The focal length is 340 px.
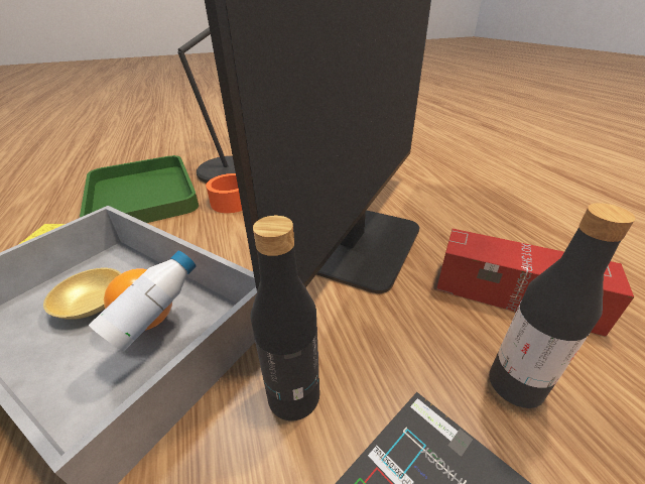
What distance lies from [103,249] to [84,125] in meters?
0.938

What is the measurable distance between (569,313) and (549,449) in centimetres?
15.3

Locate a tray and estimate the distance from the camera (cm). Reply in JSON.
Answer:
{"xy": [141, 189], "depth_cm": 82.2}

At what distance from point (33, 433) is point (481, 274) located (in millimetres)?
518

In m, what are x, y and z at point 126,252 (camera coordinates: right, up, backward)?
(-0.355, -0.019, -0.613)

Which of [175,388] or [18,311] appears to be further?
[18,311]

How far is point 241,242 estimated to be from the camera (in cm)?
63.7

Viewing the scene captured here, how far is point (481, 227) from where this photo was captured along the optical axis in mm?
664

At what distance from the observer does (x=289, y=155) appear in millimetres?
313

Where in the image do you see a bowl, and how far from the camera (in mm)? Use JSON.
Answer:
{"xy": [80, 294], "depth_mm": 519}

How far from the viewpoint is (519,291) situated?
0.465 meters

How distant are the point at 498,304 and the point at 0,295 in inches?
29.02

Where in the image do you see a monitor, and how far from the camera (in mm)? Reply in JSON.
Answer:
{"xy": [323, 124], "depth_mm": 357}

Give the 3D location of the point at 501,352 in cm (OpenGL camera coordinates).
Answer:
(19.7, -12.2, -37.3)

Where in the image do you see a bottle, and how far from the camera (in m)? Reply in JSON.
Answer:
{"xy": [558, 311], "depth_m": 0.296}

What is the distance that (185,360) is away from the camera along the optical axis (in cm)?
34.8

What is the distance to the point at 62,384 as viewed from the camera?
0.402 metres

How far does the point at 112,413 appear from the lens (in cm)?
29.9

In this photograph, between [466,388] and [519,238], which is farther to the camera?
[519,238]

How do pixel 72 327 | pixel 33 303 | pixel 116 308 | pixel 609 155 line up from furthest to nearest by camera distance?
pixel 609 155, pixel 33 303, pixel 72 327, pixel 116 308

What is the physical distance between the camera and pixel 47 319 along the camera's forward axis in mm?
487
